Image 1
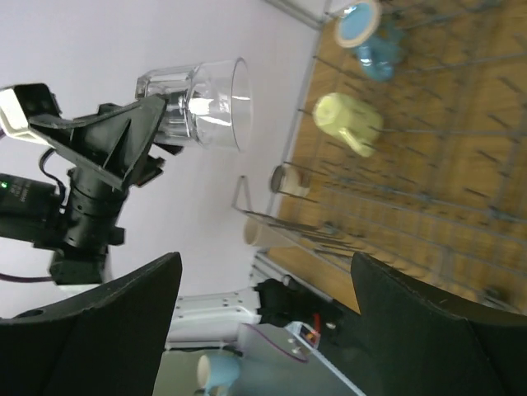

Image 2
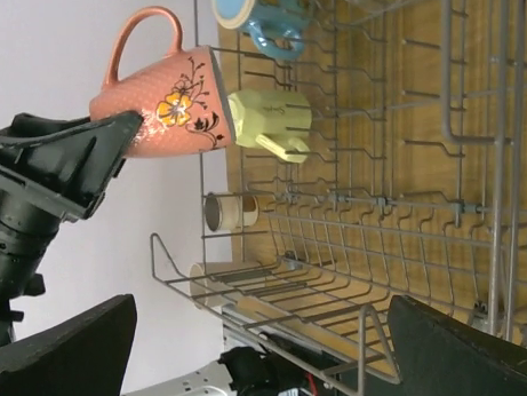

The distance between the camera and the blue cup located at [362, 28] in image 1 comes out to 0.535 meters.
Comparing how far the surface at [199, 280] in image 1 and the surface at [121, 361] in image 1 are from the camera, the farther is the surface at [199, 280] in image 1.
